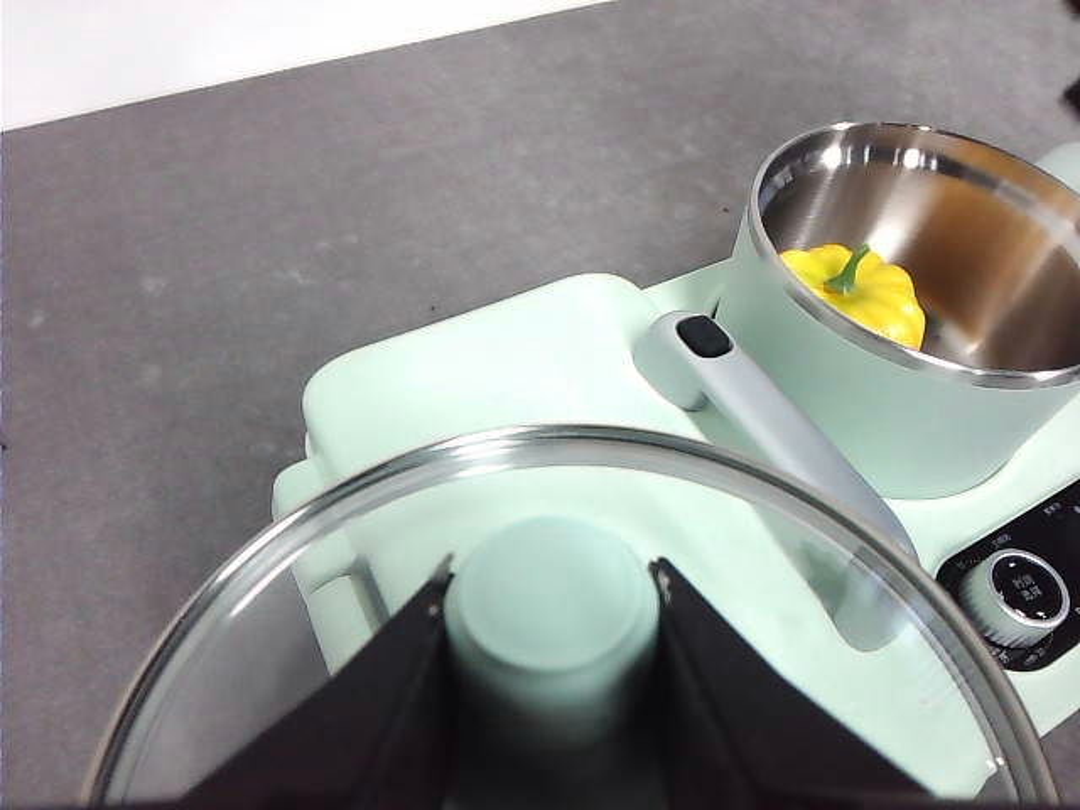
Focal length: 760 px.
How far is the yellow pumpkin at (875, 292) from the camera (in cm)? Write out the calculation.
Real size: about 6.7 cm
Opposite edges: (803, 250), (925, 322)
Size in the image = sqrt((925 - 803)^2 + (322 - 250)^2) = 142 px
Distance from the camera = focal length * real size / size in the image = 760 * 6.7 / 142 = 35.9 cm
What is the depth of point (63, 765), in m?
0.30
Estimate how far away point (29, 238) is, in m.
0.47
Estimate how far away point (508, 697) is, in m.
0.10
